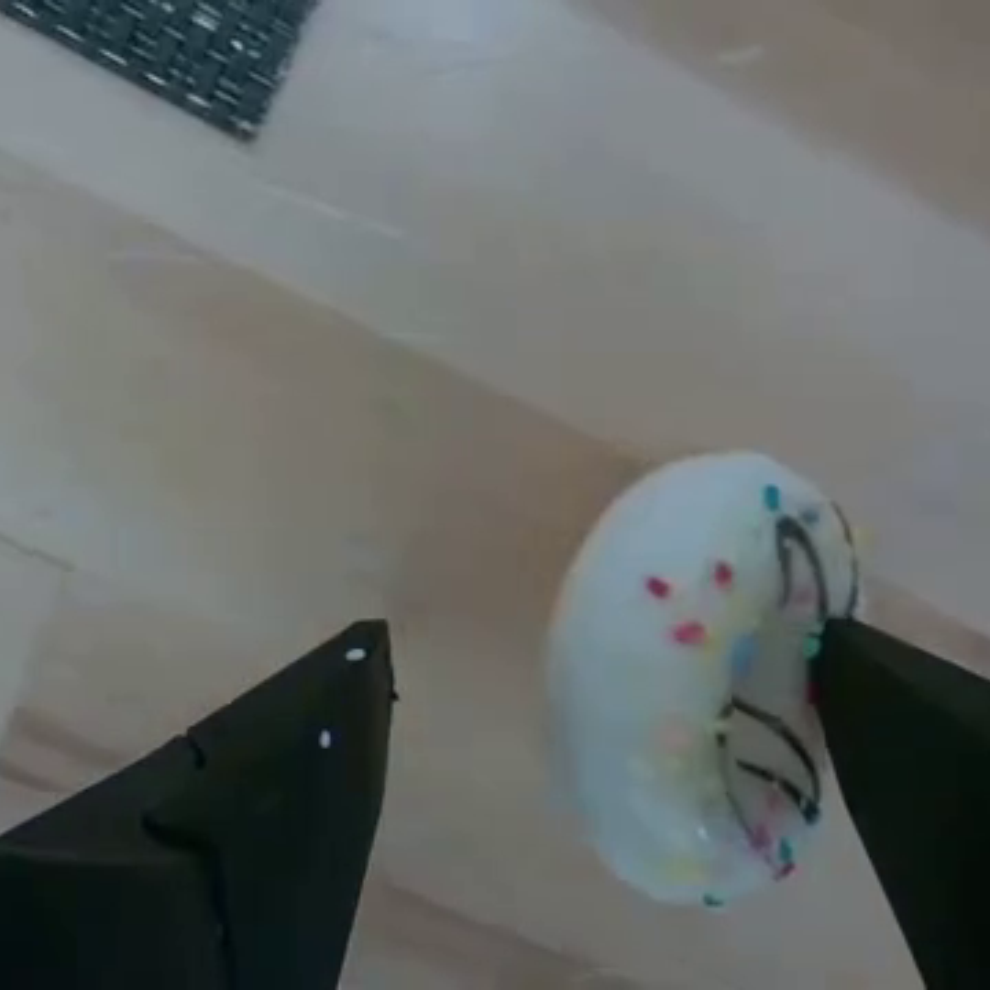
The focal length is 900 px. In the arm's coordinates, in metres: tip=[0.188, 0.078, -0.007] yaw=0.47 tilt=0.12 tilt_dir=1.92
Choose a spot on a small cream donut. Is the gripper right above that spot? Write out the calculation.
Small cream donut: pixel (697, 675)
Where the gripper would land: (604, 653)
Error right in the picture ≈ 0.010 m
Error up in the picture ≈ -0.002 m
Picture right, in the arm's axes = (cos(yaw), sin(yaw)) = (cos(0.47), sin(0.47)) = (0.892, 0.453)
Picture up, in the arm's axes = (-sin(yaw), cos(yaw)) = (-0.453, 0.892)
Move = error right · picture right + error up · picture up = 0.010 · (0.892, 0.453) + (-0.002) · (-0.453, 0.892) = (0.010, 0.003) m
Target = tip + move = (0.188, 0.078) + (0.010, 0.003) = (0.198, 0.081) m
Distance to move = √(0.010² + 0.003²) = 0.010 m
Lined up (within 0.02 m)? 0.010 < 0.02, so yes
